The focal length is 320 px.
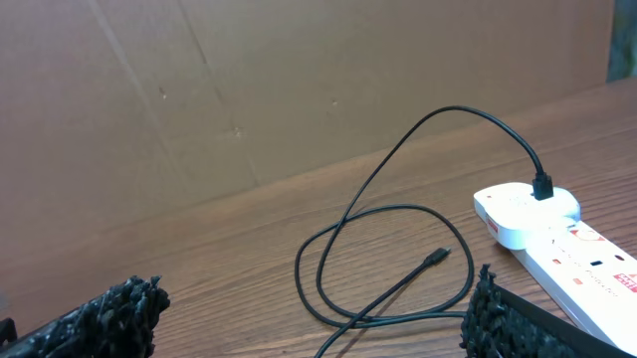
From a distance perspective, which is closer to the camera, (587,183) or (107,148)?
(587,183)

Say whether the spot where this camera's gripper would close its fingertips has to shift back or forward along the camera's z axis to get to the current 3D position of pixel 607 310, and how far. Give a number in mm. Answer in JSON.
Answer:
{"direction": "forward", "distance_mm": 123}

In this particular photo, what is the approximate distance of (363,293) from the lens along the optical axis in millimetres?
328

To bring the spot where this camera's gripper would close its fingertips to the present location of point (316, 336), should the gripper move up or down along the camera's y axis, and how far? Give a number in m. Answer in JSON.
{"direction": "down", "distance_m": 0.114}

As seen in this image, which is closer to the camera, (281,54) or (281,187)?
(281,54)

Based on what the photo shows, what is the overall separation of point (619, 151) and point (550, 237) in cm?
22.2

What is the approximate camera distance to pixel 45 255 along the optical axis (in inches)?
27.74

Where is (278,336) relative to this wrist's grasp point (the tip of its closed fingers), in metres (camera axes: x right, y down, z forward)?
(-0.036, 0.121, 0.220)

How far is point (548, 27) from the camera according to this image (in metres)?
0.532

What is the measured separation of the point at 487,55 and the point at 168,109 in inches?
22.73

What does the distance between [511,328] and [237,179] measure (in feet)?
2.019

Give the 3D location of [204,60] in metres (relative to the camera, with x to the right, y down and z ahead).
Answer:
(-0.194, -0.205, 0.562)

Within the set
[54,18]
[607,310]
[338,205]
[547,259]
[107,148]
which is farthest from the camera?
[107,148]

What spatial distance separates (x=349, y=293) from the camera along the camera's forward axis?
334mm

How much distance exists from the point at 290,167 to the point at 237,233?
0.601 ft

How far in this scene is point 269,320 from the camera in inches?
13.23

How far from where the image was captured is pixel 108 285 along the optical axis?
1.647ft

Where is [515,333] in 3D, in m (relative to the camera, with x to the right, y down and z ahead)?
(0.047, 0.037, 0.075)

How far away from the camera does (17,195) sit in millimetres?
678

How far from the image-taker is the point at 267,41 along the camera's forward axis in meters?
0.547

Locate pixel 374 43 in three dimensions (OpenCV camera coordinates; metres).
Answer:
(0.100, -0.228, 0.547)

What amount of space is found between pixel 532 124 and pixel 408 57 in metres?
0.230

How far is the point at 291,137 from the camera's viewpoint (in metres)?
0.618

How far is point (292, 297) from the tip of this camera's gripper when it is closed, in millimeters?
278

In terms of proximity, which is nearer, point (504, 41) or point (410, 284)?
point (410, 284)

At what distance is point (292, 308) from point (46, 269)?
1.925ft

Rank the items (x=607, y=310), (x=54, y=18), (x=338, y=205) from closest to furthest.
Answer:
(x=607, y=310) → (x=338, y=205) → (x=54, y=18)
